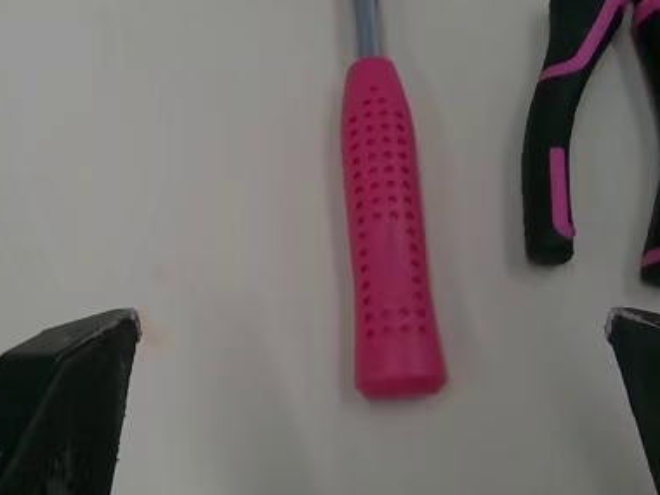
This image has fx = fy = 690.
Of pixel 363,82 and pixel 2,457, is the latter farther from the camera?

No.

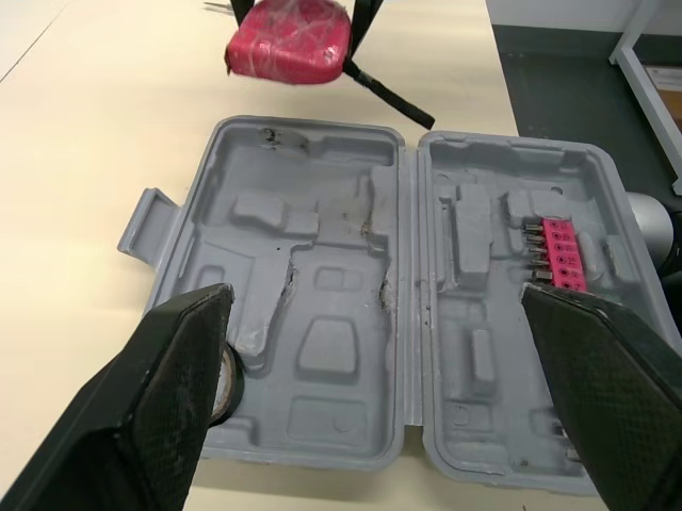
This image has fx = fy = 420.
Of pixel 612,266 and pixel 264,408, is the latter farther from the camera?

No.

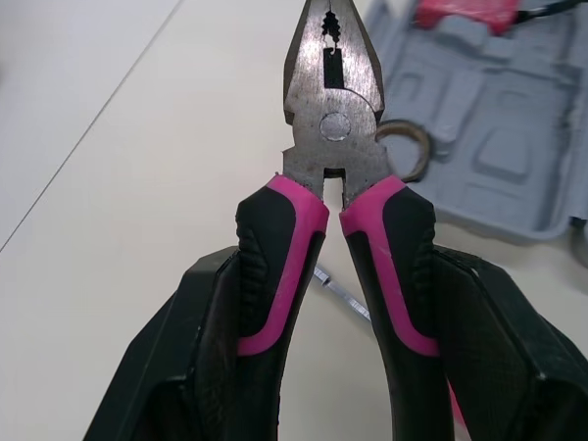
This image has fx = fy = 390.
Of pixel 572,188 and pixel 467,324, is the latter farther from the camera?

No.

